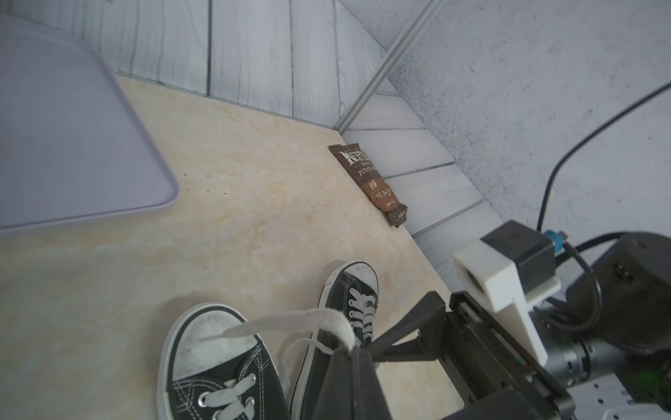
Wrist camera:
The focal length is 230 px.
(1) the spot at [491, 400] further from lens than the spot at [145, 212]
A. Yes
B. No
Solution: B
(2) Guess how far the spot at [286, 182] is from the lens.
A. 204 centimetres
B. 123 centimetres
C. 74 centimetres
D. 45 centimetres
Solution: D
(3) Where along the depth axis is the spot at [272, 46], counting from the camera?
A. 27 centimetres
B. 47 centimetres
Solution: B
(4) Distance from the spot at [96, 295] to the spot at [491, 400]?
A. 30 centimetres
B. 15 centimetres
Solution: A
